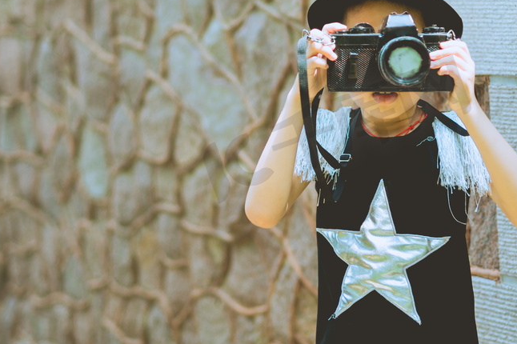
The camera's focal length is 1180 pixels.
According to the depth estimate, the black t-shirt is 1.87 metres from the camera.
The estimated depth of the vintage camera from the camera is 1.78 metres.
